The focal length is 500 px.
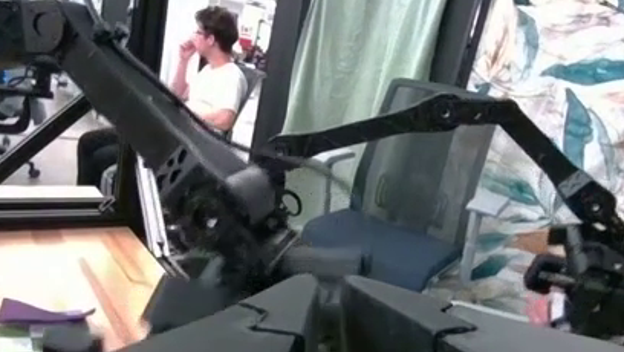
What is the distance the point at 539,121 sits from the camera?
6.531 feet

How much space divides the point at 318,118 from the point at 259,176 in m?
2.668

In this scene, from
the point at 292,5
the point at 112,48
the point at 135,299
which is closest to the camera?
the point at 112,48

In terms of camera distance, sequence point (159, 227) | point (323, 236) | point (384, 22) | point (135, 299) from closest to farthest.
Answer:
point (135, 299) → point (159, 227) → point (323, 236) → point (384, 22)

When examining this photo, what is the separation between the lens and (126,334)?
1.469 feet

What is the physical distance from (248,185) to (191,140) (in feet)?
0.213

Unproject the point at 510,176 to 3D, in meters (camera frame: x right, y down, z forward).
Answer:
(0.745, 0.005, 1.904)

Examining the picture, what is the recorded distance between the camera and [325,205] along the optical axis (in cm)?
205.1

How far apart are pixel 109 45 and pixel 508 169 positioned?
1.745 metres

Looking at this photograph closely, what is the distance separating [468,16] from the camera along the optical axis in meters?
2.139

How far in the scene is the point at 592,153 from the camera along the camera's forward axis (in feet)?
6.158

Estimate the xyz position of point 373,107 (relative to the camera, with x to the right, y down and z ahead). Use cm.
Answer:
(32.2, -35.4, 266.4)

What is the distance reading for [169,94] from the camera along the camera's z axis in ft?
1.366

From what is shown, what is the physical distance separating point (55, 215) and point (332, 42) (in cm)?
248.9

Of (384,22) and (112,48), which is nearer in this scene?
(112,48)

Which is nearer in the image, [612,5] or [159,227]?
[159,227]

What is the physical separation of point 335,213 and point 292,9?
1595 mm

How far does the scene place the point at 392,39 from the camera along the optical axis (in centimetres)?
257.9

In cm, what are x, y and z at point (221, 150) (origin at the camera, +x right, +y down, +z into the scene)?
(-7.1, -1.9, 38.7)

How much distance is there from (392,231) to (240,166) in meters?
1.624

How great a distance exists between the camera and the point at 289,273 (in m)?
0.354

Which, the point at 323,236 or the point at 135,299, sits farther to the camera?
the point at 323,236

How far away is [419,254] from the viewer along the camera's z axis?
1.758 meters
